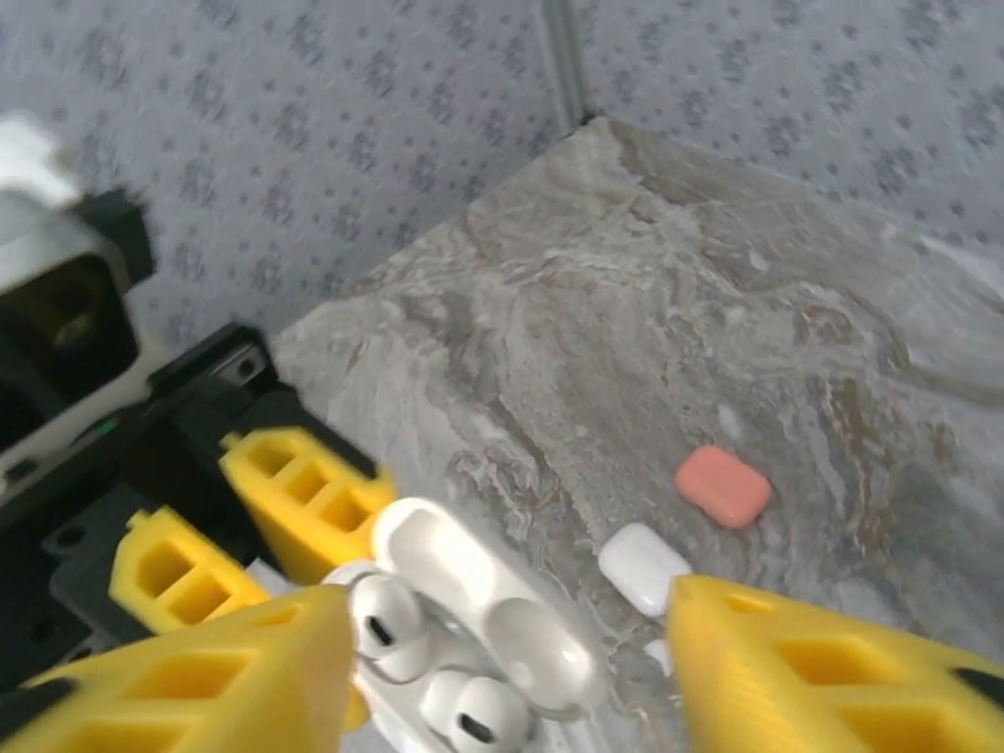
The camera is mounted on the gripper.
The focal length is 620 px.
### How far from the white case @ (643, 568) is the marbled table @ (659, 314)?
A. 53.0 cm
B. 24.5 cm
B

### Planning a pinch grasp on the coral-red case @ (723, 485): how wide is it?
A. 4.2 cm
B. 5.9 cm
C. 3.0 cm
B

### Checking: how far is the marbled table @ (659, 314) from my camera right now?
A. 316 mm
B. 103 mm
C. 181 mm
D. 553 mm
D

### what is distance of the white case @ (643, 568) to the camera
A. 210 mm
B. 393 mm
B

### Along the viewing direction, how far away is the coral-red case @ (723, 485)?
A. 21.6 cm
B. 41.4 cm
B

